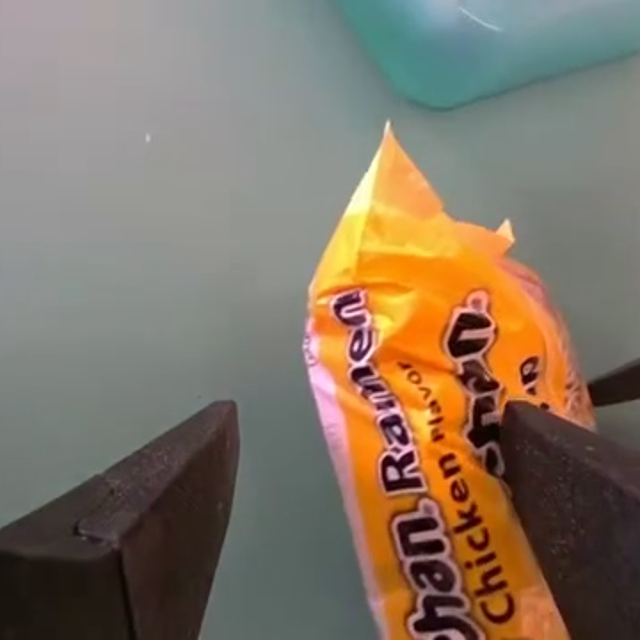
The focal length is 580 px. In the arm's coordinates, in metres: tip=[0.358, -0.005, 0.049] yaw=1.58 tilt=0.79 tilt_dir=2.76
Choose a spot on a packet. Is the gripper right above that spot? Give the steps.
Packet: at (431, 418)
Going straight down, the gripper lands at: (373, 426)
Gap right in the picture ≈ 0.008 m
Gap up in the picture ≈ 0.000 m
Picture right, in the arm's axes = (cos(yaw), sin(yaw)) = (cos(1.58), sin(1.58)) = (-0.009, 1.000)
Picture up, in the arm's axes = (-sin(yaw), cos(yaw)) = (-1.000, -0.009)
Move = gap right · picture right + gap up · picture up = 0.008 · (-0.009, 1.000) + 0.000 · (-1.000, -0.009) = (0.000, 0.008) m
Goal = tip + move = (0.358, -0.005) + (0.000, 0.008) = (0.358, 0.003) m
Length of the move = √(0.000² + 0.008²) = 0.008 m
Lined up (within 0.02 m)? 0.008 < 0.02, so yes
